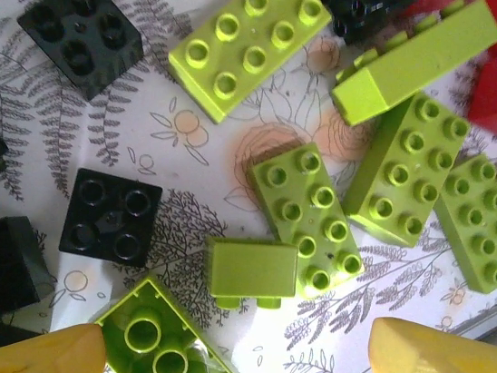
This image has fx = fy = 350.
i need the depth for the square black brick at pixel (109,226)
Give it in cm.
12.8cm
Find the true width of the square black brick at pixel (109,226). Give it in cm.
3.0cm
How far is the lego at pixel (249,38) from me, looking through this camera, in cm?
13.9cm
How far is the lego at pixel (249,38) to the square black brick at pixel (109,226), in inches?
3.6in
